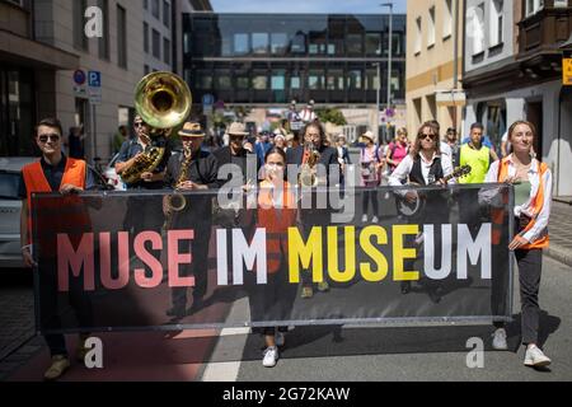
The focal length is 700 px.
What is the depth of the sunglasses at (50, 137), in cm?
521.5
